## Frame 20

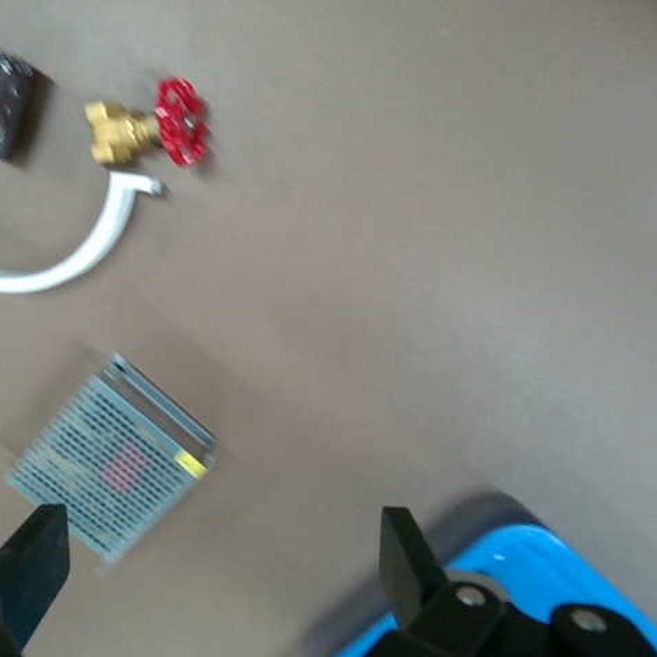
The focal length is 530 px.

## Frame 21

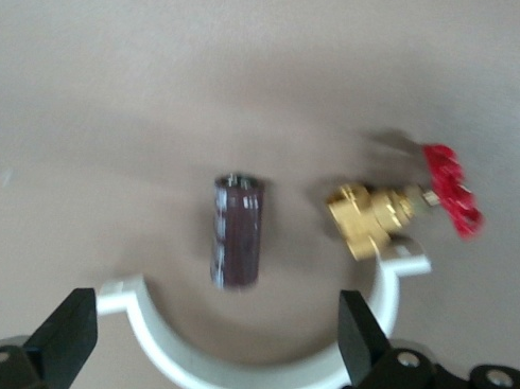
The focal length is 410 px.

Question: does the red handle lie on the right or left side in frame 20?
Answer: left

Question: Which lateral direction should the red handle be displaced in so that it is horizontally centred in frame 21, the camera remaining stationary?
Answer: left

